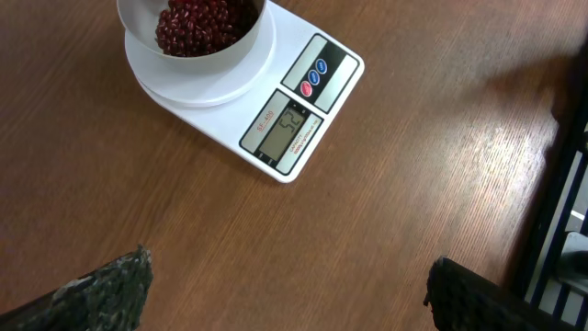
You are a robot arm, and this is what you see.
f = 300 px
Tell me the gap between the fingertips and the bowl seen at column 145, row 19. (in centimeters)
=> 26.8 centimetres
Forward distance along the gripper's axis, fingertips to the scale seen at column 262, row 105 in centimeters?
=> 21.2 centimetres
Which way is the scale from the fingertips, left or right, and how far in centimeters?
=> left by 3.1 centimetres
